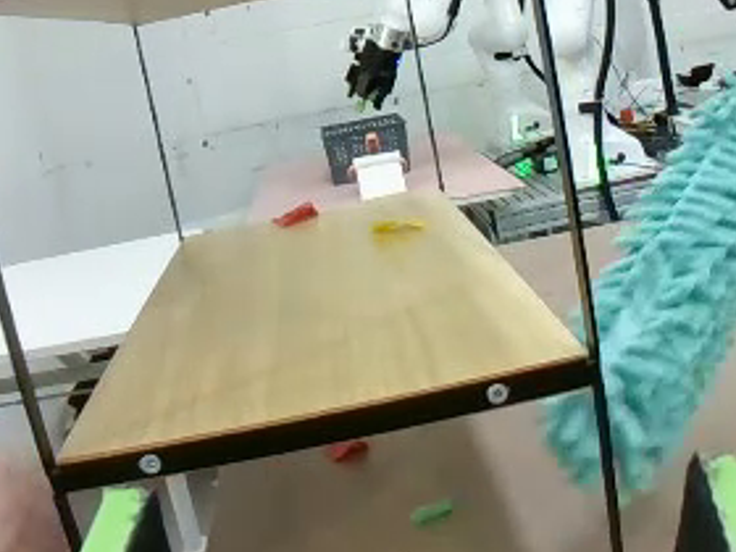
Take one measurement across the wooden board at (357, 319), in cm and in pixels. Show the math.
Actual size ≈ 19.4 cm
Edge pixels: (107, 370), (528, 286)
Size in the image = √((528 - 107)² + (370 - 286)²) = 429 px
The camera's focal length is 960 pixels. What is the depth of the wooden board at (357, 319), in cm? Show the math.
Distance from the camera = focal length · actual size / size in the image = 960 · 19.4 / 429 = 43.4 cm
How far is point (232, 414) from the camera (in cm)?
34.3
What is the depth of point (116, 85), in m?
3.54
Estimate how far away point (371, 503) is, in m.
0.58
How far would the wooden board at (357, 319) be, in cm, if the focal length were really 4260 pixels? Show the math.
Distance from the camera = focal length · actual size / size in the image = 4260 · 19.4 / 429 = 192.6 cm
